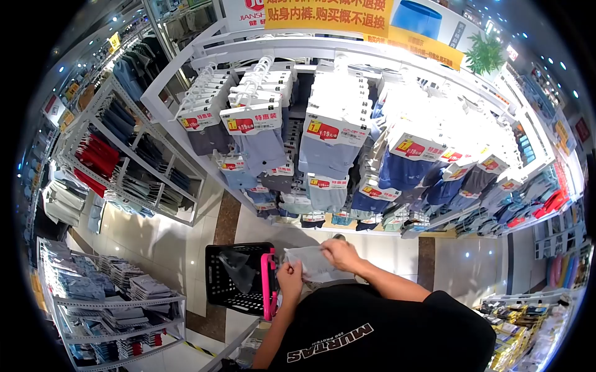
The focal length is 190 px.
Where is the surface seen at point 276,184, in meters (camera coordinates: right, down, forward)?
(-0.125, -0.053, 0.703)

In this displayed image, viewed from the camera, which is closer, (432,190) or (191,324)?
(432,190)

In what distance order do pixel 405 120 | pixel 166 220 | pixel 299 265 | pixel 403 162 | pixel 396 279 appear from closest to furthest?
pixel 405 120 → pixel 403 162 → pixel 396 279 → pixel 299 265 → pixel 166 220

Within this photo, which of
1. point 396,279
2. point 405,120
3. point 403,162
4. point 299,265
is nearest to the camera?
point 405,120

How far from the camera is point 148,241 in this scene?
5.419ft

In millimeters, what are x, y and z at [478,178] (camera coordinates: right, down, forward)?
(494, -59, 390)

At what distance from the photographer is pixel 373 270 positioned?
0.445 m

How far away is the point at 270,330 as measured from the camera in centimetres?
38.7

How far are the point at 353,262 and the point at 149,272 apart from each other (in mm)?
2234

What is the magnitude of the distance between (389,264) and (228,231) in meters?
1.507

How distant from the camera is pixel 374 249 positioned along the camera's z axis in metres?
1.594

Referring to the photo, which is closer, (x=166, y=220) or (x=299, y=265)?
(x=299, y=265)

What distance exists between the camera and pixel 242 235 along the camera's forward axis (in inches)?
65.30

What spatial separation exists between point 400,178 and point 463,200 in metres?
0.552

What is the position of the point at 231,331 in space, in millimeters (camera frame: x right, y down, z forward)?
(-809, 1360, 1466)

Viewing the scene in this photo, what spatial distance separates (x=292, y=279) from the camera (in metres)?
0.486

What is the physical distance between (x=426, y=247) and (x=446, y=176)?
60.96 inches

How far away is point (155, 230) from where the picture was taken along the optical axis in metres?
1.680

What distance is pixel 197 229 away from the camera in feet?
5.425

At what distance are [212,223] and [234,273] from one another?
0.698 m

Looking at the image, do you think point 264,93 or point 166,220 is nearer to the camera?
point 264,93

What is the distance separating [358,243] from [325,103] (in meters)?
1.392

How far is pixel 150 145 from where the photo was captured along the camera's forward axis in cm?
100.7
